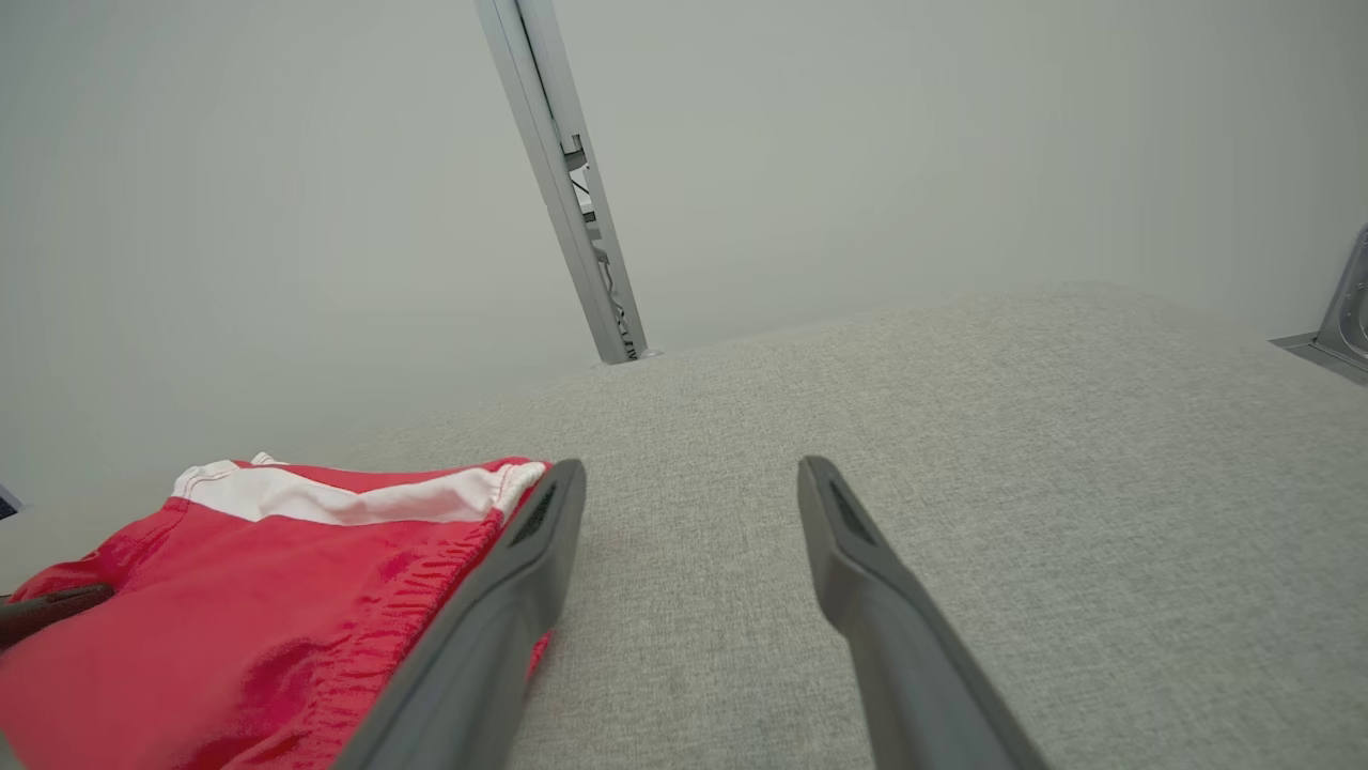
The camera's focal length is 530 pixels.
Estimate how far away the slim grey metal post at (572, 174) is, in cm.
60.1
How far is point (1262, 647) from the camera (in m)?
0.144
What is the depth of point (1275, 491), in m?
0.185
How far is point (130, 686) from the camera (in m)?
0.174
